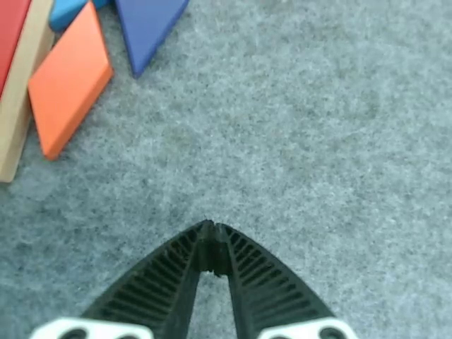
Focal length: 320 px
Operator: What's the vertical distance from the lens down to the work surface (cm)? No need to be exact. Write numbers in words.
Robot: fourteen centimetres
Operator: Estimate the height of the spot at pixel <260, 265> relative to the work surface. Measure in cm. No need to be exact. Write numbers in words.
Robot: four centimetres
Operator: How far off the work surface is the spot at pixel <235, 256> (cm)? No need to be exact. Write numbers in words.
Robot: three centimetres
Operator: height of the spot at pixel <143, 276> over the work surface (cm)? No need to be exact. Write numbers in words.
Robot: four centimetres
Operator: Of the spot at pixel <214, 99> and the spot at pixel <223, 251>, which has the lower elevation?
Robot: the spot at pixel <214, 99>
